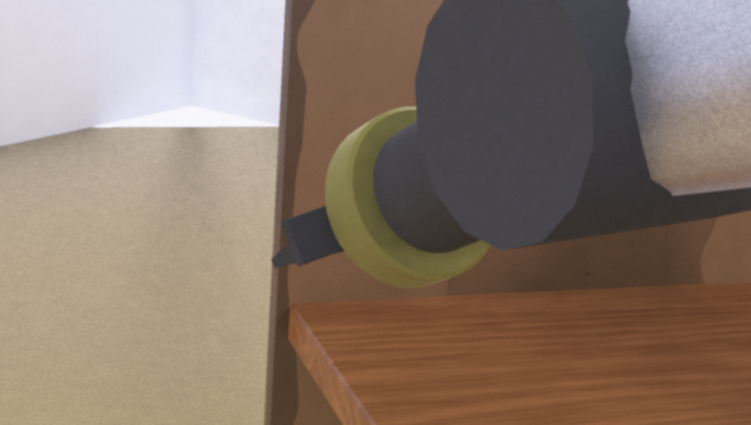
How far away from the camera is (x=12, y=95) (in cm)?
442.6

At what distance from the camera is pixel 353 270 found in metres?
0.98

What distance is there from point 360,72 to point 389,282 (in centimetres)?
35.3

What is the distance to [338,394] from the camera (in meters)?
0.86

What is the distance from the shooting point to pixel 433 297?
100.6 cm

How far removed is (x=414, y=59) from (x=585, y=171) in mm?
527

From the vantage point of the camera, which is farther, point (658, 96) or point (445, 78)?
point (445, 78)

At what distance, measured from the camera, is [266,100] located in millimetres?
5009

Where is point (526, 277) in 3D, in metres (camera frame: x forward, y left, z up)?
(1.029, -0.118, -0.051)

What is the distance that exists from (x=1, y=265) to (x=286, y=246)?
2.79 m

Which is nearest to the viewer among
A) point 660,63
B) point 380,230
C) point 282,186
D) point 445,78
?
point 660,63

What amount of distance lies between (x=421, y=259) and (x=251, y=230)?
3.16 metres

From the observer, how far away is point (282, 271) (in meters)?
0.96

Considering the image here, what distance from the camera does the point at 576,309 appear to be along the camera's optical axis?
3.293 ft

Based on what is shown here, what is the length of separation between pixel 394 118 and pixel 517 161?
0.518 feet

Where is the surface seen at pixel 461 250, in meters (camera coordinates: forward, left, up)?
(0.608, -0.040, -0.017)

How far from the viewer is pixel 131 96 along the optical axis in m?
4.92

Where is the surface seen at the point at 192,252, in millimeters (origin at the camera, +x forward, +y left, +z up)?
(3518, 490, -108)

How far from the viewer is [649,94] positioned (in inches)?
16.78

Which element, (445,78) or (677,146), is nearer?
(677,146)

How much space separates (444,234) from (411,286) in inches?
2.03

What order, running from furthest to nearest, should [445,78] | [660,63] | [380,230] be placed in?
1. [380,230]
2. [445,78]
3. [660,63]
